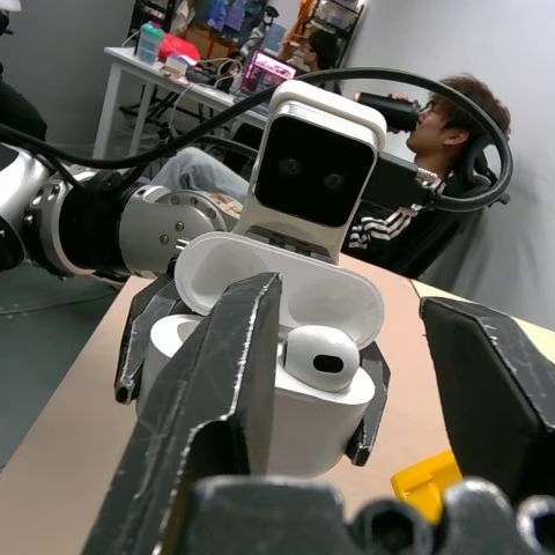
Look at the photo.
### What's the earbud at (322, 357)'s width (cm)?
1.9 cm

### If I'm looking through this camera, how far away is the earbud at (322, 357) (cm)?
11.0 cm

